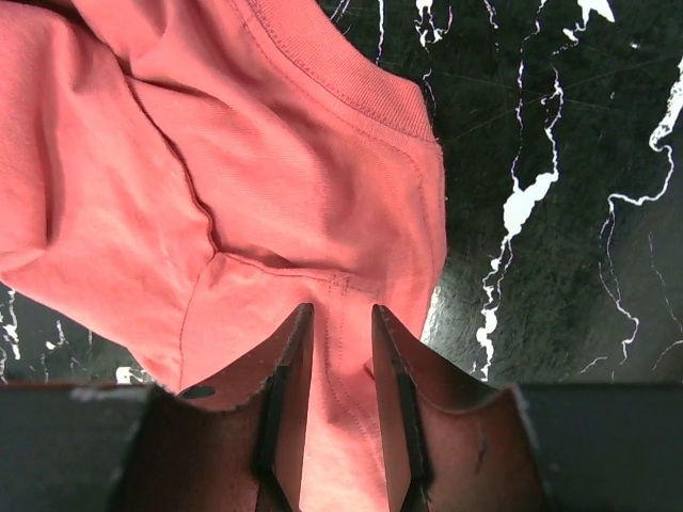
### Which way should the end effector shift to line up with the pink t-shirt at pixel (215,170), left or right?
left

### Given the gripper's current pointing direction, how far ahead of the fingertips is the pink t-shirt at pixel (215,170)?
0.063 m

